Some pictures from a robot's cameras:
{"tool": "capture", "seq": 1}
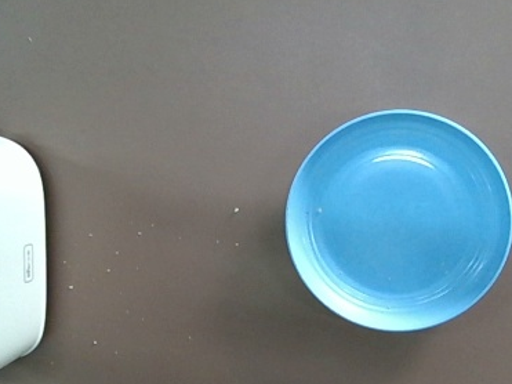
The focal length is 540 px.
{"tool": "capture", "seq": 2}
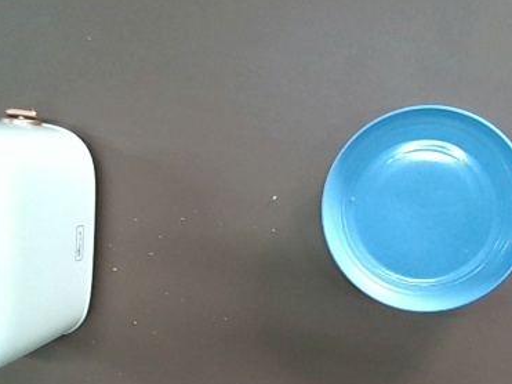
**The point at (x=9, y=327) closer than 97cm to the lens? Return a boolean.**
true

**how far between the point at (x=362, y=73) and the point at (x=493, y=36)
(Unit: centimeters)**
12.5

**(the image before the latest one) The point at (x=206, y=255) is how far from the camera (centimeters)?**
53.0

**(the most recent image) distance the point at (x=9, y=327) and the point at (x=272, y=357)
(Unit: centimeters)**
26.1

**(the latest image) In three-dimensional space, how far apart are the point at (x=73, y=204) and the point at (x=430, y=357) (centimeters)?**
39.7

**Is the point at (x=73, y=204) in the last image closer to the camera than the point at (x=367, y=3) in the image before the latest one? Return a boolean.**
false

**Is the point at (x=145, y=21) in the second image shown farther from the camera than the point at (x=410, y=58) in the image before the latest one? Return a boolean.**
true

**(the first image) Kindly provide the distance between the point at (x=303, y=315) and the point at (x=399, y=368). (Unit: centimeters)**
10.6

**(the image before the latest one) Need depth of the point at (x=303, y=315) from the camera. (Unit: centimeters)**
51.6

